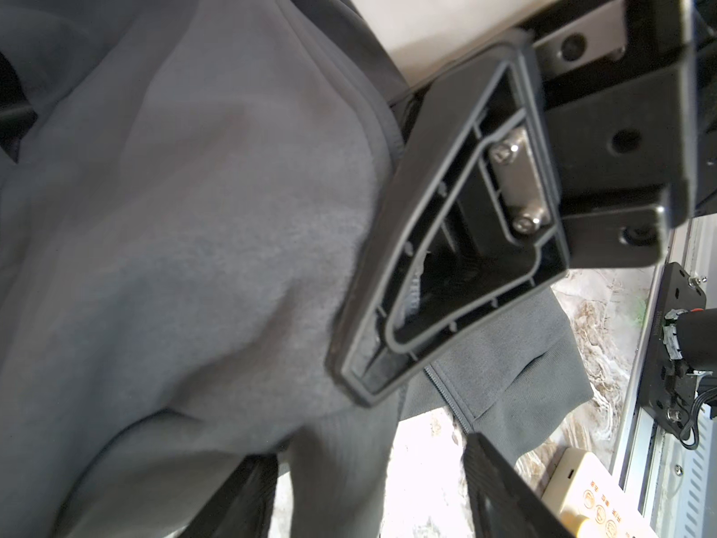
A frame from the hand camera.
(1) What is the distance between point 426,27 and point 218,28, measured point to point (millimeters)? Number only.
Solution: 62
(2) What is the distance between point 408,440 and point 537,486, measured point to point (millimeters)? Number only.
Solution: 127
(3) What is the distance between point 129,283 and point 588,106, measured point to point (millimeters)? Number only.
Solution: 111
